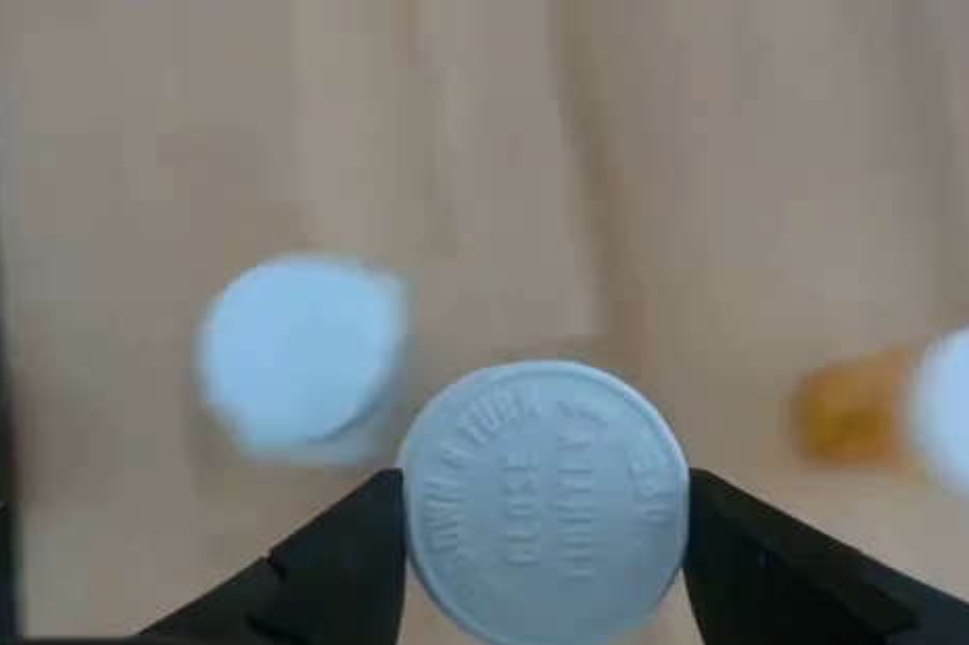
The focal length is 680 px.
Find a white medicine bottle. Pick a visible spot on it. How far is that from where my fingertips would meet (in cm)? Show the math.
Where the fingertips would meet: pixel (555, 495), depth ≈ 10.9 cm
White medicine bottle: pixel (541, 508), depth ≈ 9.4 cm
Ahead = object depth − fingertip depth = 9.4 − 10.9 = -1.5 cm
Right of the fingertips ≈ -0.3 cm
Down from the fingertips ≈ -0.1 cm
Straight-line distance = √(ahead² + right² + down²) = √((-1.5)² + (-0.3)² + (-0.1)²) = 1.5 cm
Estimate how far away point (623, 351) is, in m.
0.228
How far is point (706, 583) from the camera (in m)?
0.093
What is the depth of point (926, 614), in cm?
6.2
